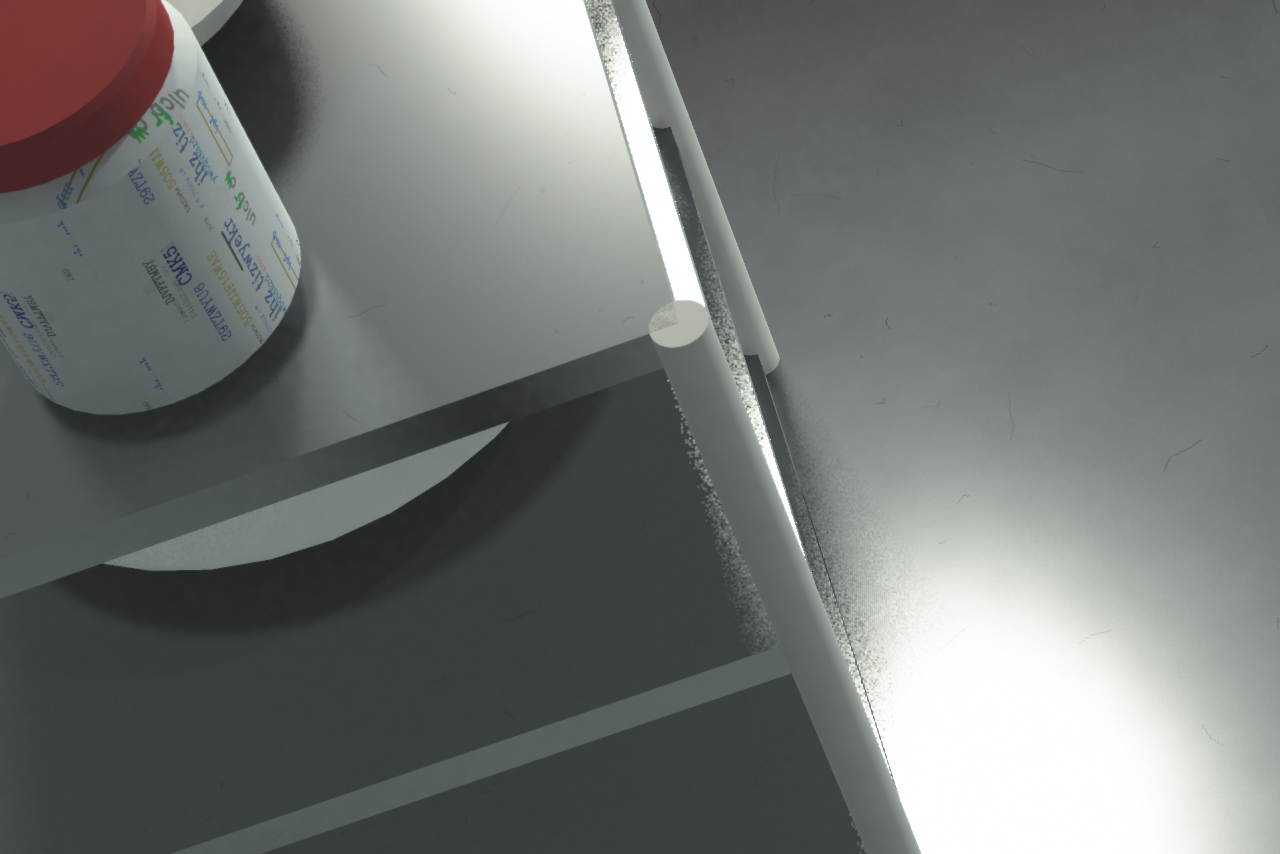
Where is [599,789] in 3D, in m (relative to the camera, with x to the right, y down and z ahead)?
(-0.013, 0.117, 1.078)

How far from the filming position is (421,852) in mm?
1082

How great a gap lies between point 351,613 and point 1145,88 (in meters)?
0.567

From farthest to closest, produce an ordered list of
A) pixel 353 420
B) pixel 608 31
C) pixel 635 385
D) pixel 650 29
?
pixel 650 29 > pixel 608 31 > pixel 635 385 > pixel 353 420

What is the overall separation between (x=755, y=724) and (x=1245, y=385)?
0.318 metres

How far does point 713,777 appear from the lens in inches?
42.09

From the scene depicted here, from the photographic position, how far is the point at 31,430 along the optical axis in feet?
2.822

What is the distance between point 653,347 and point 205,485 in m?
0.117

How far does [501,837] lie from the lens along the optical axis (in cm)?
107.7

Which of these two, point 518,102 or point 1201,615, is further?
point 1201,615

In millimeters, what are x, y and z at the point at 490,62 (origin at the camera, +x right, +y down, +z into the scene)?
(-40, -98, 900)

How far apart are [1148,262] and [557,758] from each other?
0.392 m

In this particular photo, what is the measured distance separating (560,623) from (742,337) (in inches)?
16.50

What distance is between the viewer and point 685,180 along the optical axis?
1.240 metres

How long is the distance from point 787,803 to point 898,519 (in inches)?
10.59

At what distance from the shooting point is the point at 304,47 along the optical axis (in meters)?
0.925

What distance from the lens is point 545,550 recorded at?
968 mm

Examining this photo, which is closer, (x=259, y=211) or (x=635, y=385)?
(x=259, y=211)

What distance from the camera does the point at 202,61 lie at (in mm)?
815

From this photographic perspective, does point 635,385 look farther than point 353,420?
Yes

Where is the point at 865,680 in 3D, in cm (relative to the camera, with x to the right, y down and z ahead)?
(8.5, 9.6, 126.2)

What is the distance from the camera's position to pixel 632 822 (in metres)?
1.067

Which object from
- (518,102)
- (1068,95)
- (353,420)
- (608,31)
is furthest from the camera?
(1068,95)
